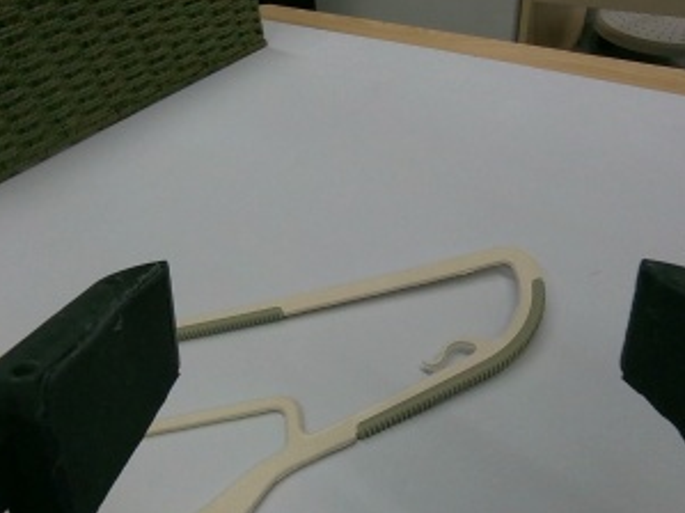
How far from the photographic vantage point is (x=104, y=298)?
3.06 inches

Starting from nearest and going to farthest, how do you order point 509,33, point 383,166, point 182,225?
point 182,225 → point 383,166 → point 509,33

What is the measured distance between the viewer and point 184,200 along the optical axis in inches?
13.75

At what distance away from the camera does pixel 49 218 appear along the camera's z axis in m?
0.353

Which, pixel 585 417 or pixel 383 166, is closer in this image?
pixel 585 417

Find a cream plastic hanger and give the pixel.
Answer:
(408, 319)

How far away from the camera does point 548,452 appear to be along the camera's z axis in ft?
0.638

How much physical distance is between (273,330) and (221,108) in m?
0.267

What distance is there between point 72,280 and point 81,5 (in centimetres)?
23.6

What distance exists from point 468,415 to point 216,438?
10.9 centimetres

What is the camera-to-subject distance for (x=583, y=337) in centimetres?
23.0

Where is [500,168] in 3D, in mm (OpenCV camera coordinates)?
(107, -60, 333)

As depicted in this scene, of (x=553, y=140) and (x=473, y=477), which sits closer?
(x=473, y=477)

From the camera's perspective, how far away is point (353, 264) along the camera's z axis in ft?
0.932

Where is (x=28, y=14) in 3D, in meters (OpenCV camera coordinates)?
(-0.232, -0.179, 0.369)

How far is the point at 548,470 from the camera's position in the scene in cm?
18.9

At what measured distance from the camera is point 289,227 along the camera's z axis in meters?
0.315

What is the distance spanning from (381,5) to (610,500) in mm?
1714
